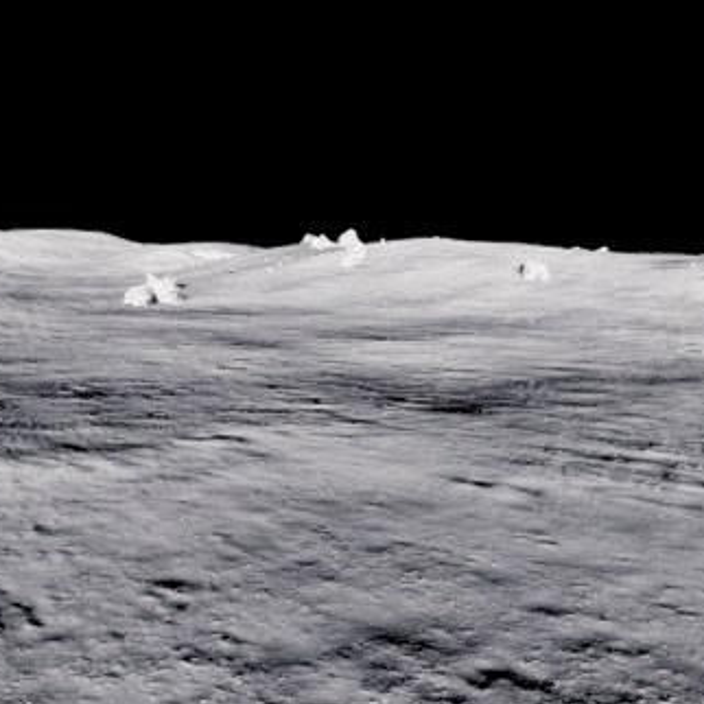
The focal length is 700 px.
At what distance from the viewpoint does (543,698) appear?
8286 mm

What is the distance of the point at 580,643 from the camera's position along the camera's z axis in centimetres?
954

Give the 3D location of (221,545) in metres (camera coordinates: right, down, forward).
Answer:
(-2.35, 3.52, 12.67)

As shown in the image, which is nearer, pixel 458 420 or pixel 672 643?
pixel 672 643

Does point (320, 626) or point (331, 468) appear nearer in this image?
point (320, 626)

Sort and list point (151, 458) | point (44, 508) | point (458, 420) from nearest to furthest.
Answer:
1. point (44, 508)
2. point (151, 458)
3. point (458, 420)

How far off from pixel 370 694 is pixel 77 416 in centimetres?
1790

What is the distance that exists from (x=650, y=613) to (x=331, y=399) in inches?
716

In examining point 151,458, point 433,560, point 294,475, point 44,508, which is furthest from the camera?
point 151,458

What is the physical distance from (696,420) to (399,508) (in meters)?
15.2

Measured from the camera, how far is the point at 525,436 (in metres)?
22.0

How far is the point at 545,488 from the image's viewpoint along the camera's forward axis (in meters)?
16.5

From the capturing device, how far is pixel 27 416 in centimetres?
2323

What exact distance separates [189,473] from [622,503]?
33.1ft

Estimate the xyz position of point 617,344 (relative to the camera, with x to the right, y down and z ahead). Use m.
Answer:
(18.47, -0.44, 48.66)

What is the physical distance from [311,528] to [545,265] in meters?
71.1

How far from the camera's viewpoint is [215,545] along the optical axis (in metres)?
12.7

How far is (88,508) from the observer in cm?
1447

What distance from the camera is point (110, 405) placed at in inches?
1000

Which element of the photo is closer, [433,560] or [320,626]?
[320,626]

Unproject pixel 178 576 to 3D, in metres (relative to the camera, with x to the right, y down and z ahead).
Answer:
(-2.82, 3.65, 11.37)

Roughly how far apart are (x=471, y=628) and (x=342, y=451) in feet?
32.6

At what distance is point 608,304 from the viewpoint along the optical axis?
68210 millimetres
